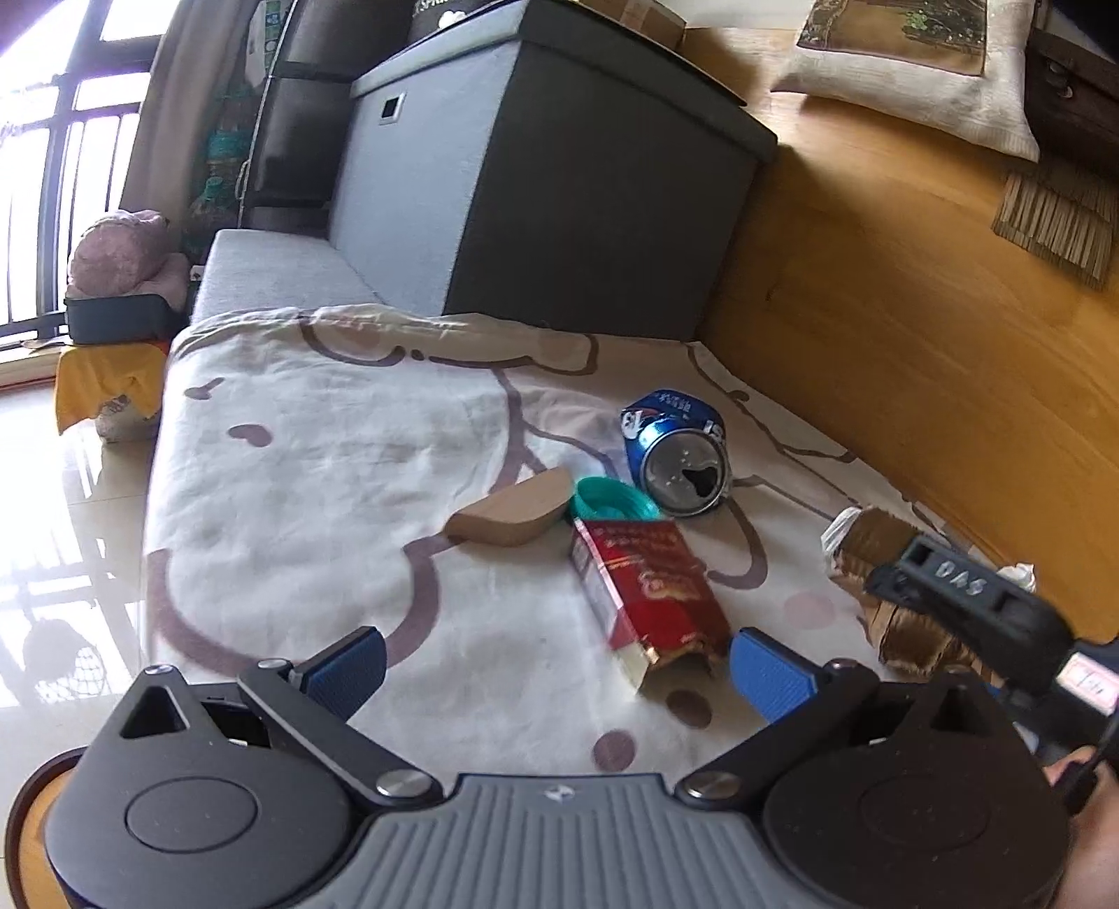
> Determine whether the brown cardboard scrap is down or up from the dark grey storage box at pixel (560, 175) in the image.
Down.
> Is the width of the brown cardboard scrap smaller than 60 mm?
Yes.
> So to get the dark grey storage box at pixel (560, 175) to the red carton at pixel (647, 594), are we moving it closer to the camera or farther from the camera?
Closer.
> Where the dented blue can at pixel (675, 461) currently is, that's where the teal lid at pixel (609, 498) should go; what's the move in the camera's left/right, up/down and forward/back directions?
Right 41 mm; up 23 mm; forward 7 mm.
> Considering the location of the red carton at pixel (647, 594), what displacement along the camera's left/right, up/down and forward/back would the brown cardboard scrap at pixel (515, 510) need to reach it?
Right 58 mm; down 34 mm; back 43 mm.
